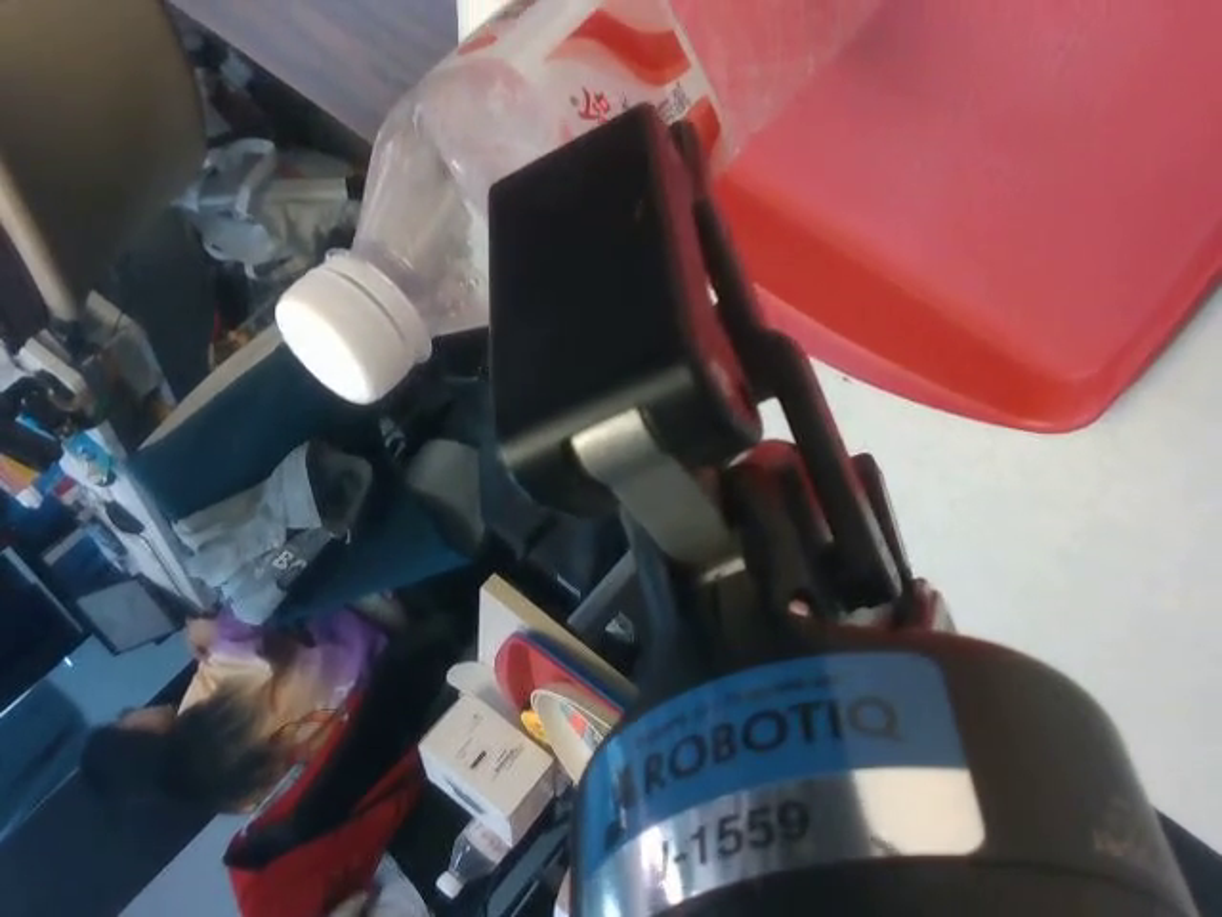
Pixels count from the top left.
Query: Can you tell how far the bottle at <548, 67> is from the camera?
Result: About 27.4 cm
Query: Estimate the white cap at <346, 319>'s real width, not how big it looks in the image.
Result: About 3.1 cm
